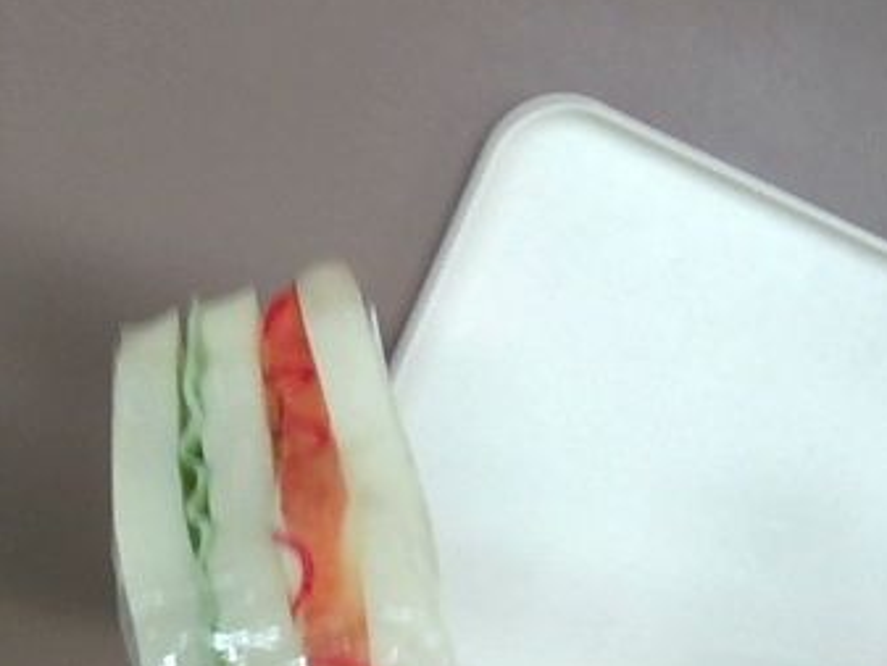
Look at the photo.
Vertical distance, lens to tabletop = 442 mm
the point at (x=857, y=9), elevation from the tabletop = 0 mm
